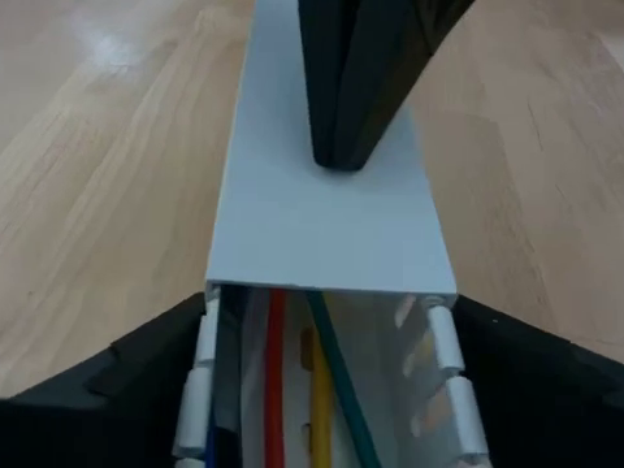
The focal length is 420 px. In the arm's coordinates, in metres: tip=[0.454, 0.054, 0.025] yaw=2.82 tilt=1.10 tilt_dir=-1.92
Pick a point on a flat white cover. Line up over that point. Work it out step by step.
Flat white cover: at (328, 213)
Going straight down, the gripper lands at: (331, 311)
Offset right in the picture: about -0.004 m
Offset up in the picture: about 0.006 m
Picture right, in the arm's axes = (cos(yaw), sin(yaw)) = (cos(2.82), sin(2.82)) = (-0.949, 0.316)
Picture up, in the arm's axes = (-sin(yaw), cos(yaw)) = (-0.316, -0.949)
Move = offset right * picture right + offset up * picture up = -0.004 * (-0.949, 0.316) + 0.006 * (-0.316, -0.949) = (0.002, -0.007) m
Goal = tip + move = (0.454, 0.054) + (0.002, -0.007) = (0.456, 0.047) m
Length of the move = sqrt(0.002^2 + (-0.007)^2) = 0.007 m
Lined up before the move (within 0.02 m)? 0.007 < 0.02, so yes
